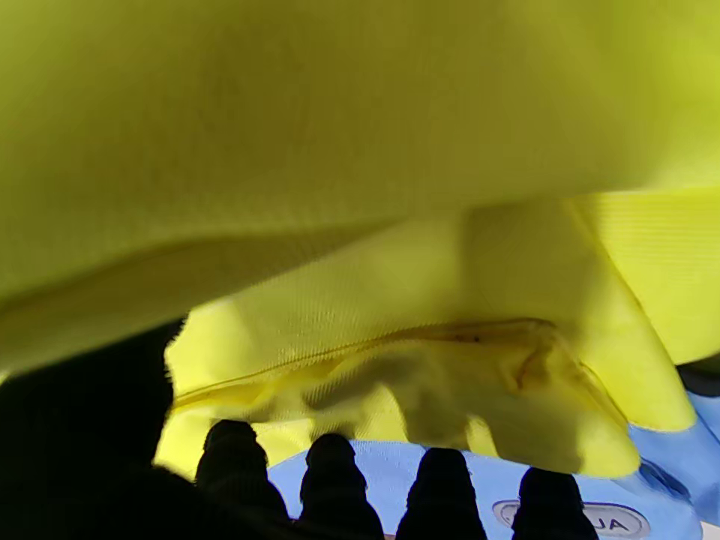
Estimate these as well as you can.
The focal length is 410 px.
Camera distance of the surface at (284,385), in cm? ~11.7cm.
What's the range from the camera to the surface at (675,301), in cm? ~9.3cm.
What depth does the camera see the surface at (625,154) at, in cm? ~7.9cm.
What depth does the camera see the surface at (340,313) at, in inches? ~4.3in.
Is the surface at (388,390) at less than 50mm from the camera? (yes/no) No.
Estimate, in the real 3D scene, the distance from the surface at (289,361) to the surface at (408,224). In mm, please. ~56mm.
